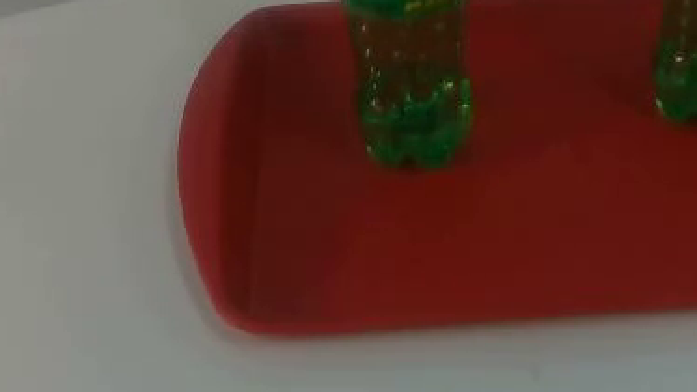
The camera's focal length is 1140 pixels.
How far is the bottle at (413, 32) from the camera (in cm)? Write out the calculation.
Actual size ~ 5.3 cm
Endpoints: (350, 35), (462, 30)
Size in the image = sqrt((462 - 350)**2 + (35 - 30)**2) = 112 px
Distance = focal length * actual size / size in the image = 1140 * 5.3 / 112 = 53.9 cm
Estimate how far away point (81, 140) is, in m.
0.62
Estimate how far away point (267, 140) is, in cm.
60.9
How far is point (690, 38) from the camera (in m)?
0.57
